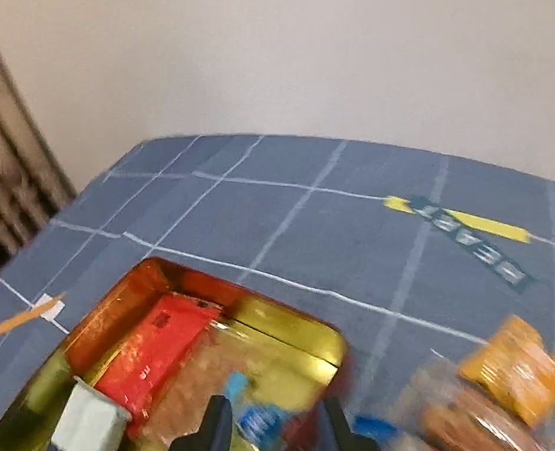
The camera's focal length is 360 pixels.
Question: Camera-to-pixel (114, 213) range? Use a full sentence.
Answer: The distance from the camera to pixel (114, 213) is 17.9 inches.

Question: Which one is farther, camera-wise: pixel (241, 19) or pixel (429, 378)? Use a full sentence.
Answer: In terms of distance to the camera, between pixel (241, 19) and pixel (429, 378) the larger belongs to pixel (241, 19).

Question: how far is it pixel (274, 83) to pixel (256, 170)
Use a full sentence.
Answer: Measured point to point, pixel (274, 83) and pixel (256, 170) are 5.0 inches apart.

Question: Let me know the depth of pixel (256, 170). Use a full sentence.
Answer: Looking through the camera, pixel (256, 170) is about 17.2 inches away.

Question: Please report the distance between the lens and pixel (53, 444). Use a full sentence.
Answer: The distance between the lens and pixel (53, 444) is 7.1 inches.

